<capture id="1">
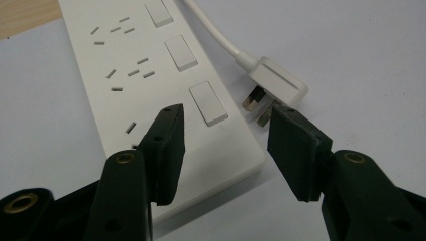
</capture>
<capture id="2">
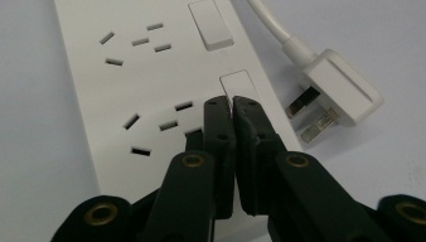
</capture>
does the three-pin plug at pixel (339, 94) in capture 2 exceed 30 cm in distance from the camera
No.

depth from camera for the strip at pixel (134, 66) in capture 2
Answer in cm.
12.6 cm.

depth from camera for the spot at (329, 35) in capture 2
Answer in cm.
17.2 cm.

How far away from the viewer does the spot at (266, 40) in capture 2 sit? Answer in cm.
16.6 cm.

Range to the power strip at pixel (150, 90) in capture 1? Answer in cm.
14.5 cm.

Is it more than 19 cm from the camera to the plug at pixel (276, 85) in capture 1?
No.

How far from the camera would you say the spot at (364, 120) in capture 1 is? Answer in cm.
15.6 cm.

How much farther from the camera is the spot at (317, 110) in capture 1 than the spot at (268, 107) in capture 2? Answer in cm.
3.6 cm.

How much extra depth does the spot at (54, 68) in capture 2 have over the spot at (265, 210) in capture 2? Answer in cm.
6.8 cm.

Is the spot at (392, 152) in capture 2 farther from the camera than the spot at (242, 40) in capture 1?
No.

